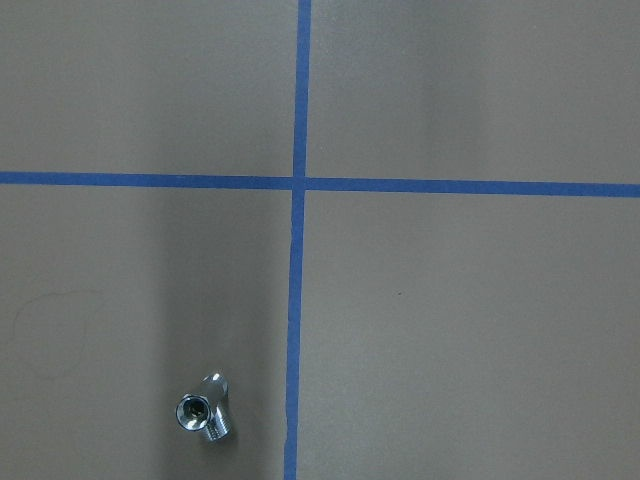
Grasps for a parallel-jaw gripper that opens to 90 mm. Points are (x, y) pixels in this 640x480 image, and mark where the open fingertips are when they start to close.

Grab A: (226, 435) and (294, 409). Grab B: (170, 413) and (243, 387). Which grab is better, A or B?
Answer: B

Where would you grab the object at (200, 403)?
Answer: [[173, 415], [242, 392]]

